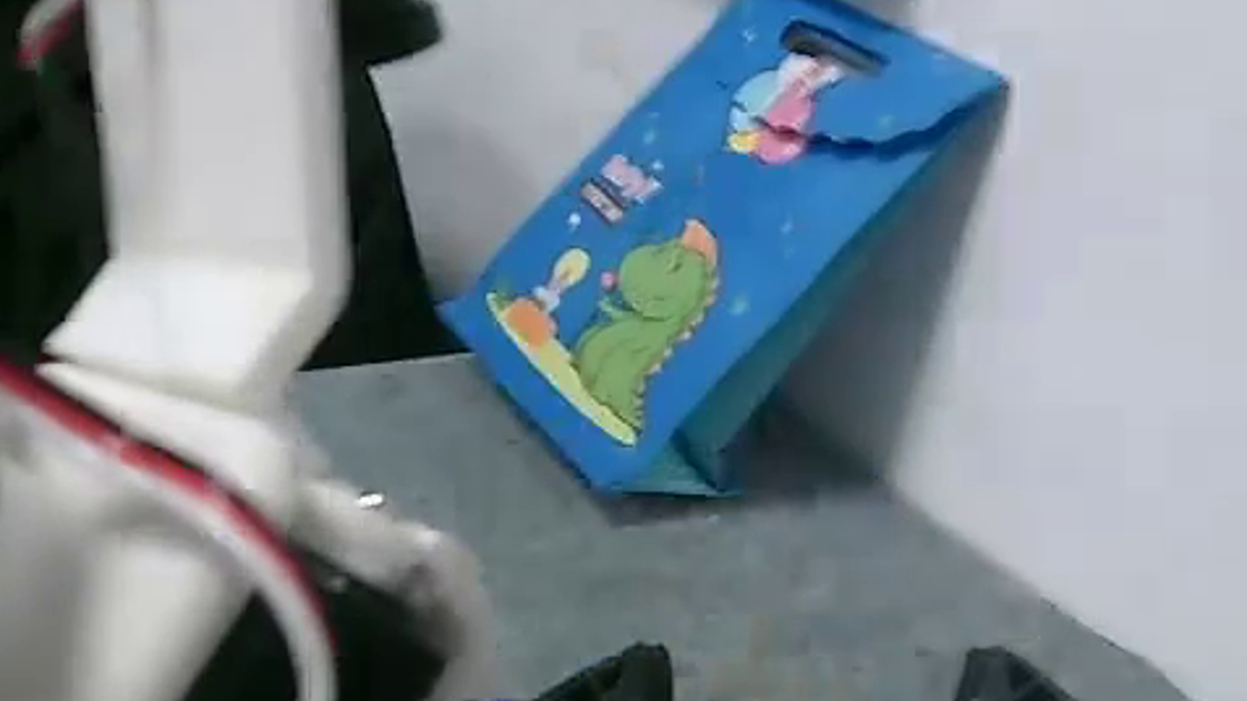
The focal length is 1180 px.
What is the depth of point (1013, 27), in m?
0.550
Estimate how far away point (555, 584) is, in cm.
49.3
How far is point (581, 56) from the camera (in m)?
0.840
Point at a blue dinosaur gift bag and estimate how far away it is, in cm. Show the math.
Location: (652, 302)
Endpoints: (549, 435), (921, 41)
Apparent span = √((921 − 549)² + (435 − 41)²) = 542 px
Physical span ≈ 26.8 cm
Depth = focal length × physical span / apparent span = 1180 × 26.8 / 542 = 58.3 cm
